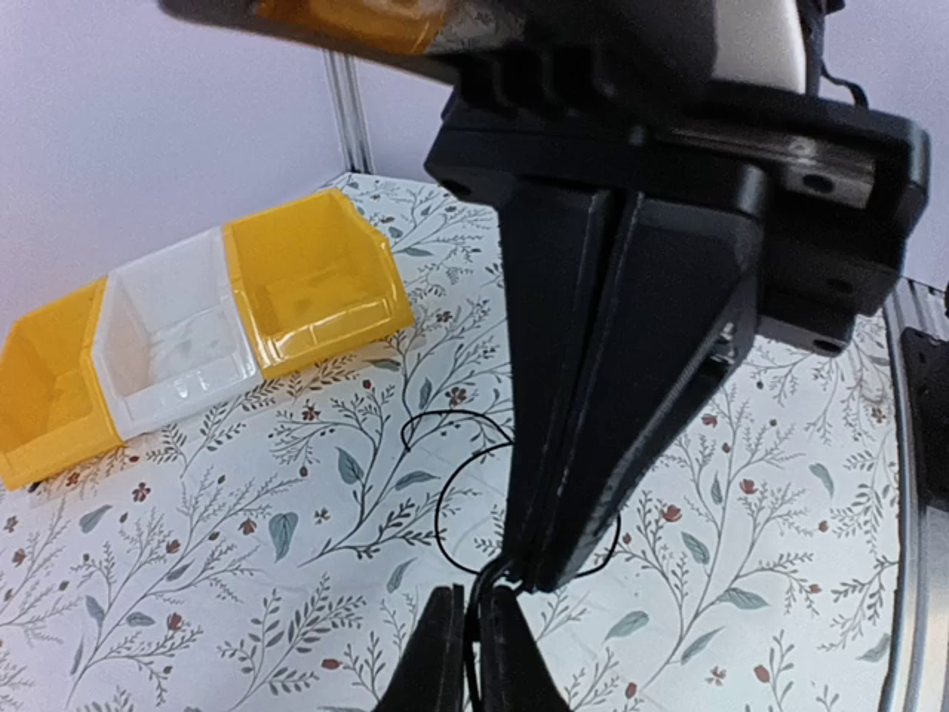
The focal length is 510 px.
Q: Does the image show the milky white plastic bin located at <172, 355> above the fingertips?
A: Yes.
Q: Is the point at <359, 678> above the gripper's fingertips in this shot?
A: No.
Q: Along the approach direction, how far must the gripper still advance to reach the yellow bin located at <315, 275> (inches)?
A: For the fingertips to be even with the yellow bin located at <315, 275>, the arm must advance 15.9 inches.
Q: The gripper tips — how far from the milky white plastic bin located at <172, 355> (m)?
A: The Euclidean distance from the gripper fingertips to the milky white plastic bin located at <172, 355> is 0.418 meters.
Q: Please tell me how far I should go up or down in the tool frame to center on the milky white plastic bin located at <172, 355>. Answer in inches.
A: In gripper coordinates, the vertical correction needed to align with the milky white plastic bin located at <172, 355> is 3.7 inches down.
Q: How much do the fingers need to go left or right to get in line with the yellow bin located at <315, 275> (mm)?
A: The lateral move that lines the hand up with the yellow bin located at <315, 275> is 155 millimeters to the left.
